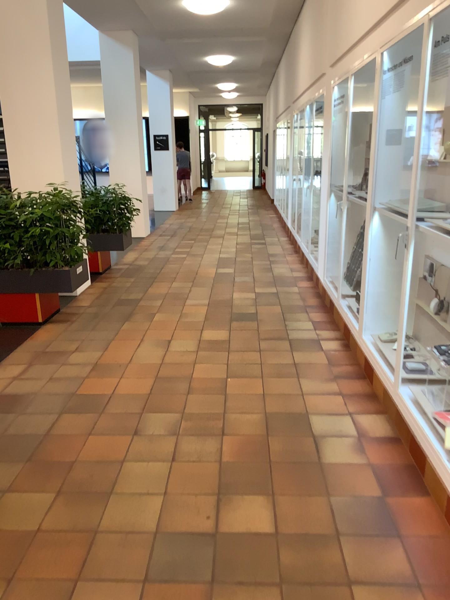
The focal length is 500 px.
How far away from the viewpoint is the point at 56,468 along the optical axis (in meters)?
2.50

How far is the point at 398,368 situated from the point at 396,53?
1.99m

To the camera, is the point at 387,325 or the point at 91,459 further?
the point at 387,325

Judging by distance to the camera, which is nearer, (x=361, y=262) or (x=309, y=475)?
(x=309, y=475)

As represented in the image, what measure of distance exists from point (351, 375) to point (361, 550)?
1.66 metres

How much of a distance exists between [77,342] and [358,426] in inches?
95.0

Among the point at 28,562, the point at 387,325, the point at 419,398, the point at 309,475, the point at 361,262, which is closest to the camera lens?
the point at 28,562

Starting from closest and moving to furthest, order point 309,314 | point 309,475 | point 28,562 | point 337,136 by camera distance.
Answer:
point 28,562 → point 309,475 → point 337,136 → point 309,314

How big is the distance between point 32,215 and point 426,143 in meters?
3.37

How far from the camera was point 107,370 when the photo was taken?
3.65 m

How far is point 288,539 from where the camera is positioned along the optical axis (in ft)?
6.70

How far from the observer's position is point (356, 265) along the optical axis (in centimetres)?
401

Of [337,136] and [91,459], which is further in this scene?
[337,136]

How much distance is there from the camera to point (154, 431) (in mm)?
2848

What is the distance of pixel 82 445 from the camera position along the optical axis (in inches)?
106

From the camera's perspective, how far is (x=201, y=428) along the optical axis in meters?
2.87

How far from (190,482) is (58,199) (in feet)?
10.0

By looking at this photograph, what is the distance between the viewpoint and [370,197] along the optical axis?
3.53m

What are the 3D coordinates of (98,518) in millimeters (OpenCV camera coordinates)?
(-547, 978, 2168)

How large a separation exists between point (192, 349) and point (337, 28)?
2.98 m

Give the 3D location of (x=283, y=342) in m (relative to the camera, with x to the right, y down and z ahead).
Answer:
(0.49, 0.40, 4.12)

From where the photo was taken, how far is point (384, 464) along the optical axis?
2.53 m

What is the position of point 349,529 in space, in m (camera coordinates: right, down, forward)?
(0.52, 0.99, 2.08)
